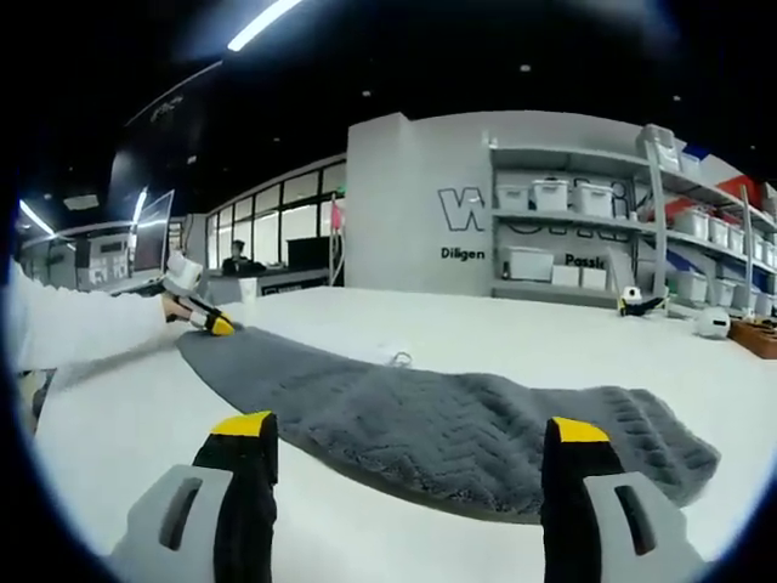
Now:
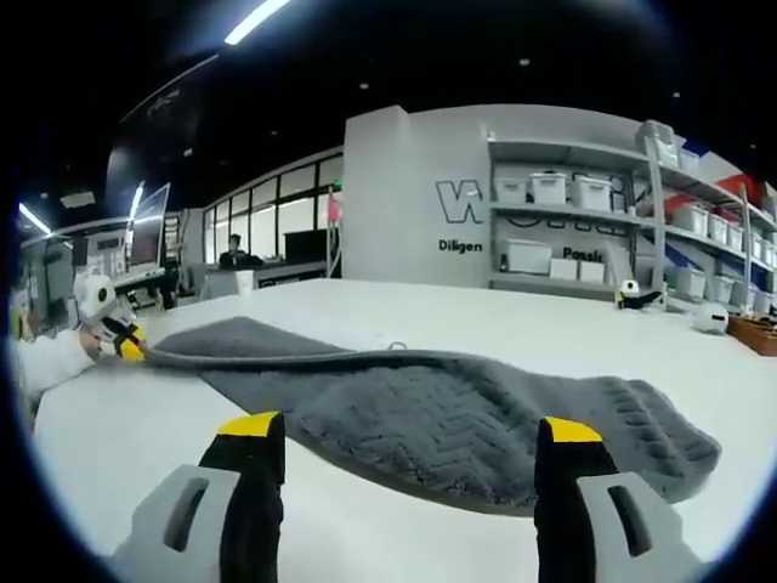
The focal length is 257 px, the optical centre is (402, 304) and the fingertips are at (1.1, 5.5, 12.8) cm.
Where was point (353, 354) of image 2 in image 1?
[358, 364]
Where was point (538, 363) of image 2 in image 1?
[539, 376]
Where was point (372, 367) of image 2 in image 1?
[377, 378]
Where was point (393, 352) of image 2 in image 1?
[399, 363]
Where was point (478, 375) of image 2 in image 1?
[482, 387]
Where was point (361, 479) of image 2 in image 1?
[366, 487]
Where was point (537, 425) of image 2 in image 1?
[541, 430]
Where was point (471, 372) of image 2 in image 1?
[475, 384]
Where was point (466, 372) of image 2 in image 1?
[470, 384]
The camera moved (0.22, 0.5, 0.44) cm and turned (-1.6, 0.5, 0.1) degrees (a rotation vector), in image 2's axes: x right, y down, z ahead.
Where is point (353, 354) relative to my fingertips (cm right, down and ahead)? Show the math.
Match in image 1: (358, 364)
Lens distortion: small
Corrected for the turn = (358, 364) rotated by (1.6, -0.5, -0.1) degrees = (356, 357)
Parallax in x = 356 - 353 = 3 px, too small to triangulate
Depth by eye ≈ 28.8 cm
Right of the camera = (x - centre x) · depth / focal length = (353 - 402) · 28.8 / 257 = -5.5 cm
Down from the camera = (y - centre y) · depth / focal length = (354 - 304) · 28.8 / 257 = 5.6 cm
From the fingertips = (right, down, depth) - fingertips = (-5.5, 5.6, 28.8) - (1.1, 5.5, 12.8) = (-6.6, 0.1, 16.0) cm
Between the fingers? no
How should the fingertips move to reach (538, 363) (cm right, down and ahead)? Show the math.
Match in image 1: (539, 376)
Lens distortion: too large to triangulate
Depth by eye ≈ 30.0 cm
Right of the camera ≈ 18.0 cm
Down from the camera ≈ 7.9 cm
From the fingertips = (right, down, depth) - fingertips = (18.0, 7.9, 30.0) - (1.1, 5.5, 12.8) = (16.9, 2.4, 17.2) cm
Between the fingers? no
